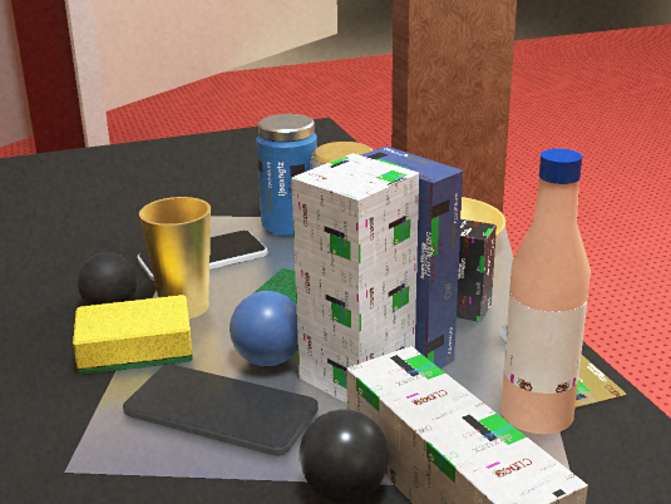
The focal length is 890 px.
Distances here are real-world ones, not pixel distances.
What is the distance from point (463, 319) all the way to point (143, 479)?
36.6cm

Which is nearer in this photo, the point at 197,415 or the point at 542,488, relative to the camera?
the point at 542,488

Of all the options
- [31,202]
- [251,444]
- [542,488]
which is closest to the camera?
[542,488]

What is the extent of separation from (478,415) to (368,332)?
5.15 inches

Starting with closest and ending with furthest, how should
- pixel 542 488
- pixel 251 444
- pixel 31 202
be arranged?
pixel 542 488, pixel 251 444, pixel 31 202

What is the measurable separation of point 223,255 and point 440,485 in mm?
479

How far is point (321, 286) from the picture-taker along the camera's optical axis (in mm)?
748

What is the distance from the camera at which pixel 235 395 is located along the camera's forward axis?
77.8cm

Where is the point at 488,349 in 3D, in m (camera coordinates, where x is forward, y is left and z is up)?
(0.855, -0.145, -0.092)

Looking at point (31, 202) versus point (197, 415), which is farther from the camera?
point (31, 202)

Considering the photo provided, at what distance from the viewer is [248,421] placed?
74.4 centimetres

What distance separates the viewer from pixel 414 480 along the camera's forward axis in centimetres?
65.5

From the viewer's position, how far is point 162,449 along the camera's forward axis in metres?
0.726

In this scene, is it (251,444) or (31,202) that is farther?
(31,202)

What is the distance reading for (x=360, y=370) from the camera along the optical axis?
0.705 m

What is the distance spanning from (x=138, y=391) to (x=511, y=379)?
321 mm

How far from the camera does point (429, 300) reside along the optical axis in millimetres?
779

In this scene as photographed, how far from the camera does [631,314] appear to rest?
270.0 centimetres

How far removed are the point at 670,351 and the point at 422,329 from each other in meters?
1.927

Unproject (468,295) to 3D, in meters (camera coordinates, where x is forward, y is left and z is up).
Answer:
(0.892, -0.132, -0.043)

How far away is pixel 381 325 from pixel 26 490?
0.311 metres

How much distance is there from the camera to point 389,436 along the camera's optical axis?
673mm

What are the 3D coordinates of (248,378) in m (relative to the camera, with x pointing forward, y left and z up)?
(0.817, 0.079, -0.115)
